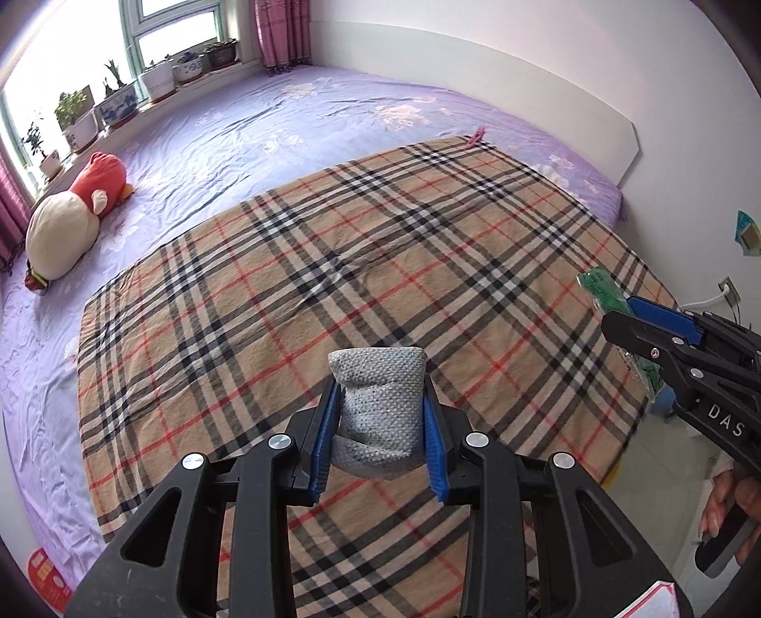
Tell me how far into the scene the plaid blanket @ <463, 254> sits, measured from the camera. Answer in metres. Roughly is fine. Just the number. 0.23
